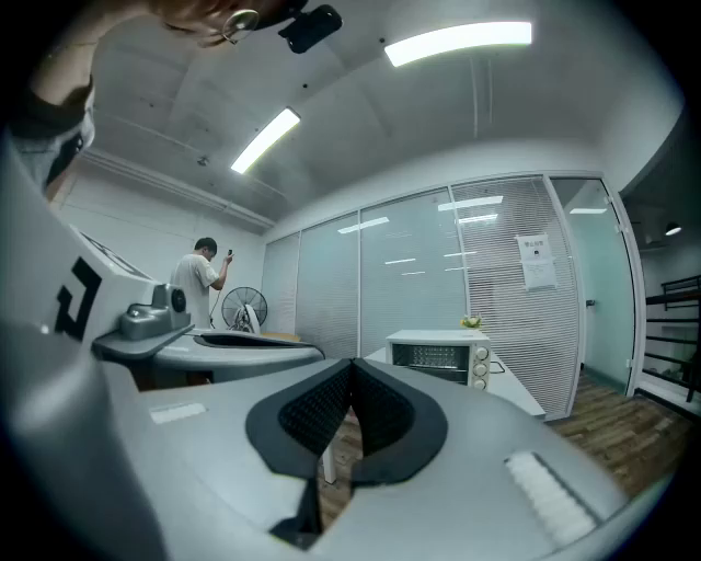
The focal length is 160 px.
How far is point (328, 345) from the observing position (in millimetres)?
1956

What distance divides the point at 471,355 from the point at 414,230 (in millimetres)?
1375

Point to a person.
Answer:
[200, 284]

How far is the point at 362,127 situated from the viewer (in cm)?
195.4

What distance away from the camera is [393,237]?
1741 mm

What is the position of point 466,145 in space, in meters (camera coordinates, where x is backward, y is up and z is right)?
(-1.386, 1.536, 1.310)

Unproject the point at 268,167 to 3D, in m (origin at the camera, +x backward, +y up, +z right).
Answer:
(-2.569, 2.070, -1.577)

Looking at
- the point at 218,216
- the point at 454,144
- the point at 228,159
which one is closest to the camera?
the point at 454,144

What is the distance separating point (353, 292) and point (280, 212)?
7.993 ft

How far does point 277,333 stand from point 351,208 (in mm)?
2105

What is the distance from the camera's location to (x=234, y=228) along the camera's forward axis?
9.155 ft

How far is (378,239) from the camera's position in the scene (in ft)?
6.027

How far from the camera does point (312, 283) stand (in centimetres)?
226.6

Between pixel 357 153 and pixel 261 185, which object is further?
pixel 261 185

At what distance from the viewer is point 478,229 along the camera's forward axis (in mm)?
1279

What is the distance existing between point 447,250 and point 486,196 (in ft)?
2.255

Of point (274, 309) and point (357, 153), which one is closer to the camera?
point (357, 153)

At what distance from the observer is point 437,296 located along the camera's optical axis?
1.415 m
